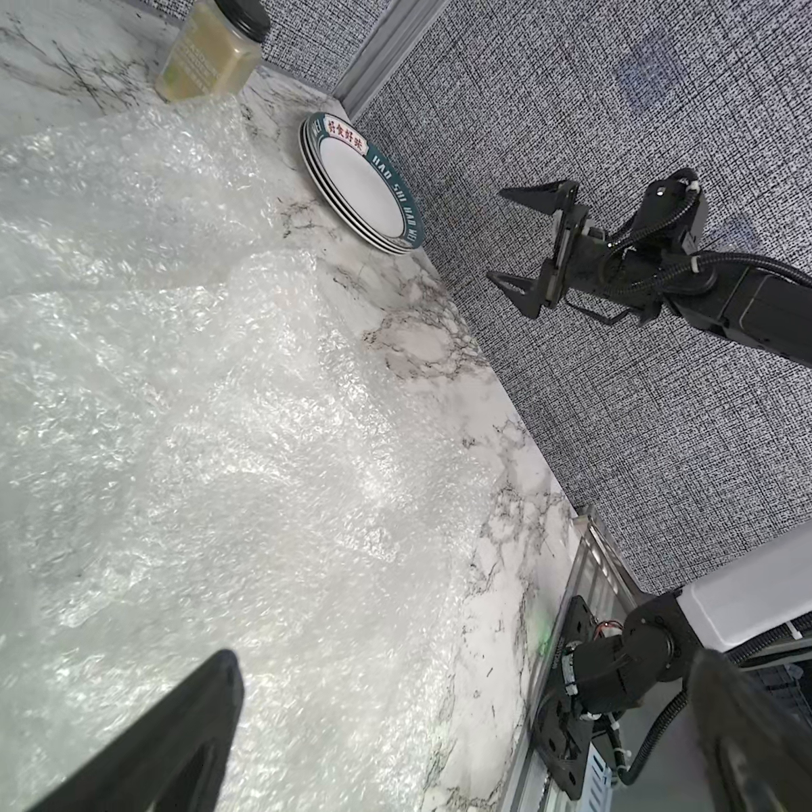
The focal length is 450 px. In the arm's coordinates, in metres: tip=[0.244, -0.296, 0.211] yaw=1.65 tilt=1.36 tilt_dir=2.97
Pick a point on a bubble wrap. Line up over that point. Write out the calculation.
Bubble wrap: at (120, 469)
Spot straight below the gripper: (97, 774)
Gap right in the image ≈ -0.049 m, ignoring height (the point only appears right of the landing spot because of the viewpoint)
Gap up in the image ≈ 0.118 m
Image right, in the arm's axes = (cos(yaw), sin(yaw)) = (cos(1.65), sin(1.65)) = (-0.079, 0.997)
Image up, in the arm's axes = (-sin(yaw), cos(yaw)) = (-0.997, -0.079)
Move = gap right * image right + gap up * image up = -0.049 * (-0.079, 0.997) + 0.118 * (-0.997, -0.079) = (-0.114, -0.058) m
Goal = tip + move = (0.244, -0.296) + (-0.114, -0.058) = (0.130, -0.354) m
Length of the move = sqrt((-0.114)^2 + (-0.058)^2) = 0.128 m
Lined up already (within 0.02 m)? 0.128 >= 0.02, so no
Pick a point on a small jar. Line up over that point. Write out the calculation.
Small jar: at (215, 57)
Spot straight below the gripper: (97, 774)
Gap right in the image ≈ -0.145 m, ignoring height (the point only appears right of the landing spot because of the viewpoint)
Gap up in the image ≈ 0.408 m
Image right, in the arm's axes = (cos(yaw), sin(yaw)) = (cos(1.65), sin(1.65)) = (-0.079, 0.997)
Image up, in the arm's axes = (-sin(yaw), cos(yaw)) = (-0.997, -0.079)
Move = gap right * image right + gap up * image up = -0.145 * (-0.079, 0.997) + 0.408 * (-0.997, -0.079) = (-0.395, -0.177) m
Goal = tip + move = (0.244, -0.296) + (-0.395, -0.177) = (-0.151, -0.473) m
Length of the move = sqrt((-0.395)^2 + (-0.177)^2) = 0.433 m
Lined up already (within 0.02 m)? 0.433 >= 0.02, so no
